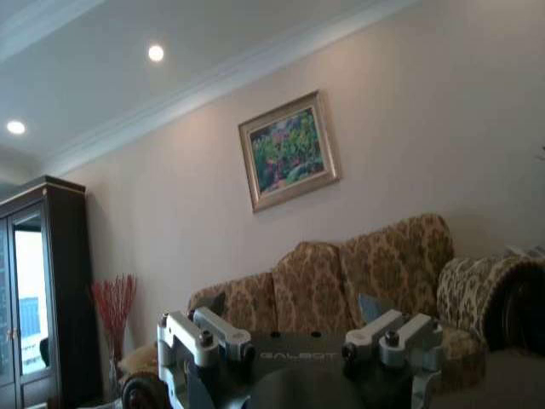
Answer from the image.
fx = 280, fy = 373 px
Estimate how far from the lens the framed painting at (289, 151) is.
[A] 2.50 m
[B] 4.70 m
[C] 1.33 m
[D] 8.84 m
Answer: A
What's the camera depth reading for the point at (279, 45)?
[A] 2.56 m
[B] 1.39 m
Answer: A
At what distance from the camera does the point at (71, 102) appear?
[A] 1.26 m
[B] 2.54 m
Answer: B
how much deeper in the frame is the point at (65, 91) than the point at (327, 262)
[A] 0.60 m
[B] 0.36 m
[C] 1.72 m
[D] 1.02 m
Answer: B
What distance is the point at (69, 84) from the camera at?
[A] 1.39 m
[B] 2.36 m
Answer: B
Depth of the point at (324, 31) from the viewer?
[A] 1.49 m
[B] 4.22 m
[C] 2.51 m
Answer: C
